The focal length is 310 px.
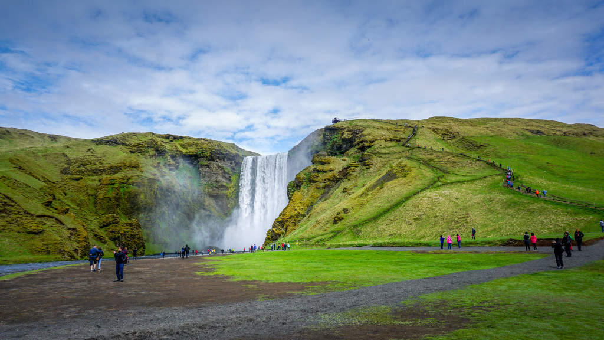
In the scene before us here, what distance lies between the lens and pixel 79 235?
67125 mm

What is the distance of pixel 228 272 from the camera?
2525cm

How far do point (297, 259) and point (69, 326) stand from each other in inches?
1048

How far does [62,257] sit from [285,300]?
64.0 m

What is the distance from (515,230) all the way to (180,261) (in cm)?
4549

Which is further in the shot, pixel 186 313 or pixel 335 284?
pixel 335 284

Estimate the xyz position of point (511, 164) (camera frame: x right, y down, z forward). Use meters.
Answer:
(52.20, -1.39, 78.25)

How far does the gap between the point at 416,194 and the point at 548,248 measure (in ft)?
103

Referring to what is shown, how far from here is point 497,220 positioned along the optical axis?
148ft

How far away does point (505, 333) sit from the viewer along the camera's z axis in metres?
7.57

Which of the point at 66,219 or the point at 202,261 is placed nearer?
the point at 202,261

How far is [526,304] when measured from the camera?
34.0 ft

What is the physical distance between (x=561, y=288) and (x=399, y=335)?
30.5ft

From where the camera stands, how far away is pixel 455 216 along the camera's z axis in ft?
165

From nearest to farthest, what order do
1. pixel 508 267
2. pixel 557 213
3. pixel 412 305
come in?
1. pixel 412 305
2. pixel 508 267
3. pixel 557 213

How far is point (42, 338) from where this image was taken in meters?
8.68

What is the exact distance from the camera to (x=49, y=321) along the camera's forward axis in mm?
10555

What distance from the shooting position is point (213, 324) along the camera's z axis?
967cm

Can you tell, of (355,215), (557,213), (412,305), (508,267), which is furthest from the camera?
(355,215)

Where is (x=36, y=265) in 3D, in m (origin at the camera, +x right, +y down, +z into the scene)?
(-39.19, 14.08, 46.47)

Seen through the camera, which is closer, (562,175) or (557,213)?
(557,213)

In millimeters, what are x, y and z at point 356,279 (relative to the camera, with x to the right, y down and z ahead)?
(3162, 6341, 18219)

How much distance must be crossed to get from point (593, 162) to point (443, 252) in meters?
76.2
